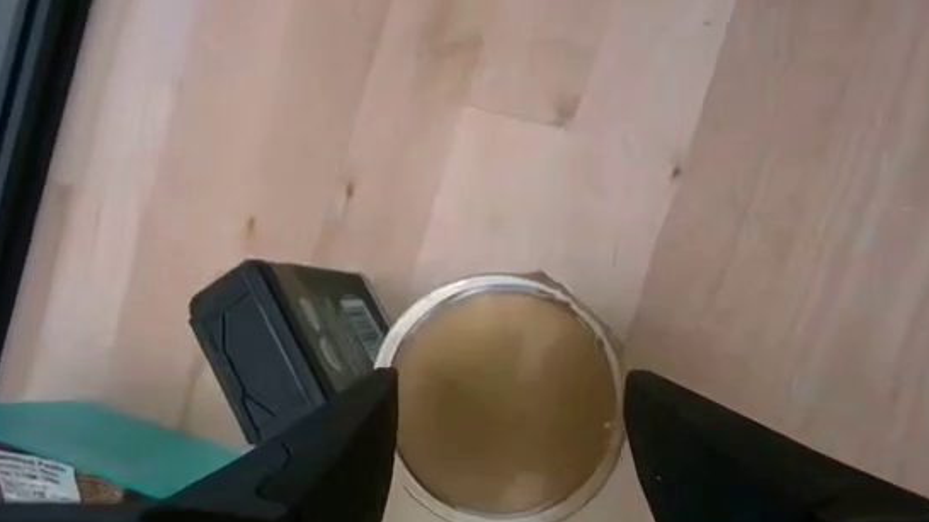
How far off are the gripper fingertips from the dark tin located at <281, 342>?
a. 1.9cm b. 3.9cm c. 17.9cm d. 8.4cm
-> d. 8.4cm
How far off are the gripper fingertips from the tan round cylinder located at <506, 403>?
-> 1.1cm.
